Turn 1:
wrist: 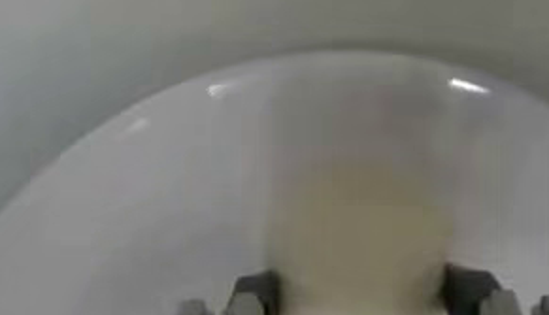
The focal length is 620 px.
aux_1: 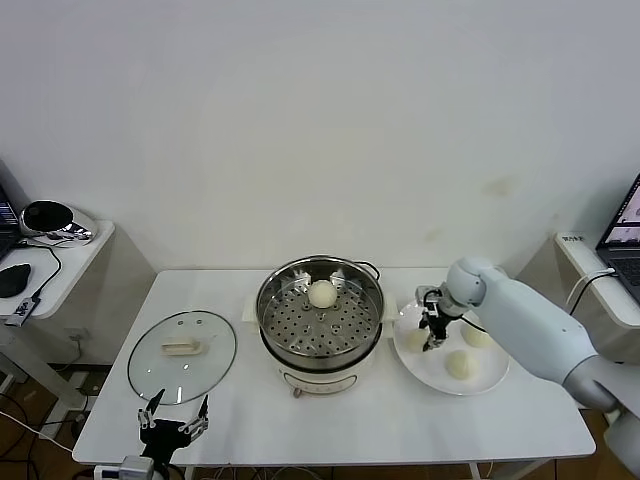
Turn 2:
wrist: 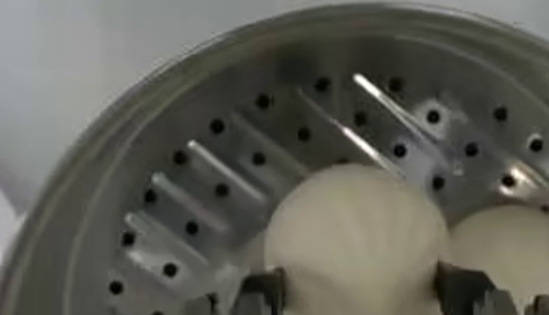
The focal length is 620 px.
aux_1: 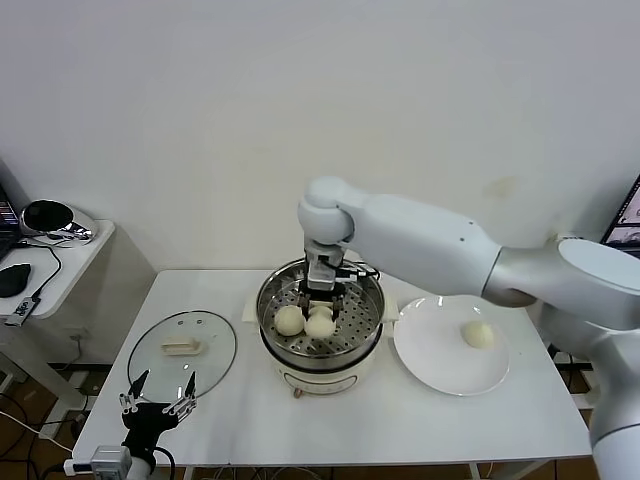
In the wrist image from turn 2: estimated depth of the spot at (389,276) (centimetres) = 21.5
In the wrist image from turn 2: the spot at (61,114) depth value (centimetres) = 44.6
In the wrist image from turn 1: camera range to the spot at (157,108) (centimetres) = 22.0
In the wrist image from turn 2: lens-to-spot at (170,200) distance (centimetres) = 30.0
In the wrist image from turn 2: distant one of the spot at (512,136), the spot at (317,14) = spot at (512,136)
